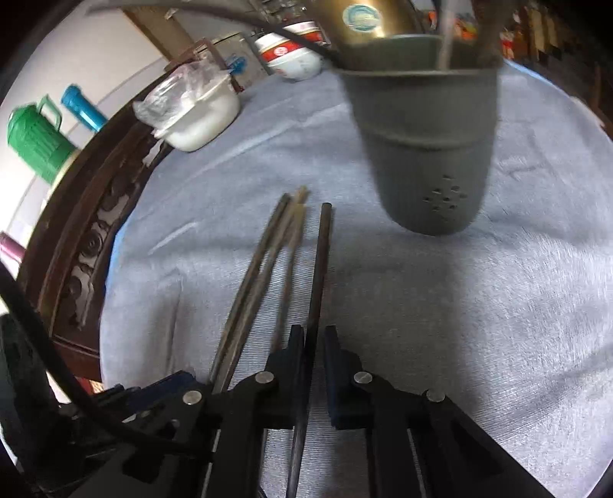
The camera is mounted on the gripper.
**Question:** Tell which is farther away: point x=194, y=127 or point x=202, y=257.
**Answer:** Point x=194, y=127

**Question:** If I'm looking through this camera, how far away is point x=381, y=384? I need it in mm. Don't use digits.
**Answer:** Seventy-two millimetres

**Question:** Which is the closer of the two, point x=172, y=220 or point x=394, y=197?
**Answer:** Point x=394, y=197

